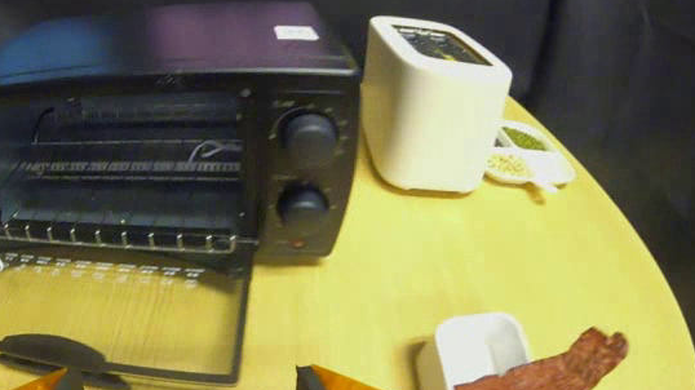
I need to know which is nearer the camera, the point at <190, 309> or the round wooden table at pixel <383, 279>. the point at <190, 309>
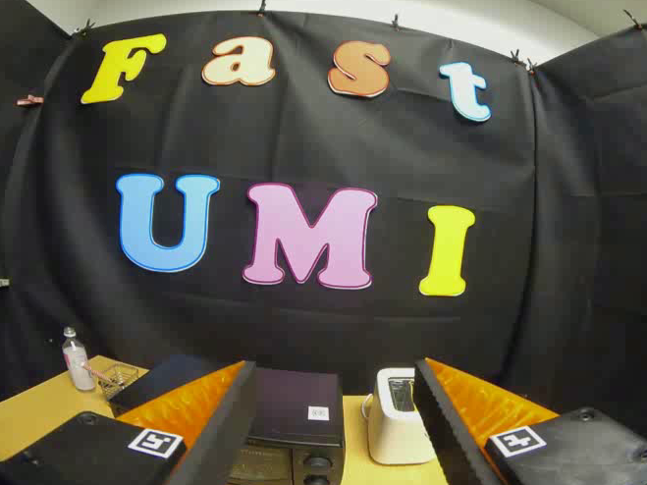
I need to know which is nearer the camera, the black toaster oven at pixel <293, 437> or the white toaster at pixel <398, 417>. the black toaster oven
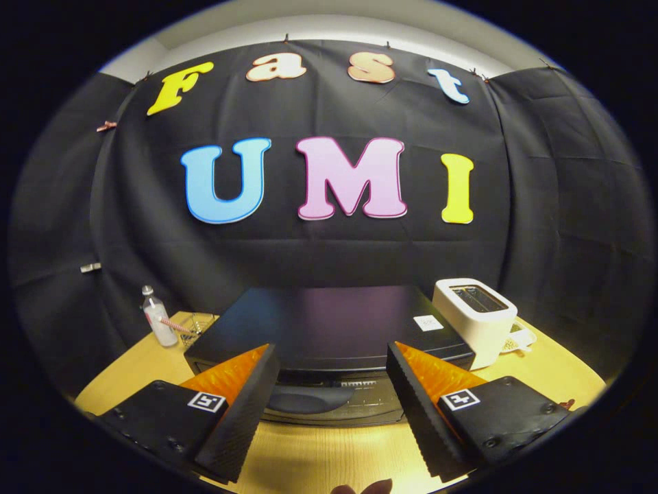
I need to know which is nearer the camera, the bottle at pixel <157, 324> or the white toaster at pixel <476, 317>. the white toaster
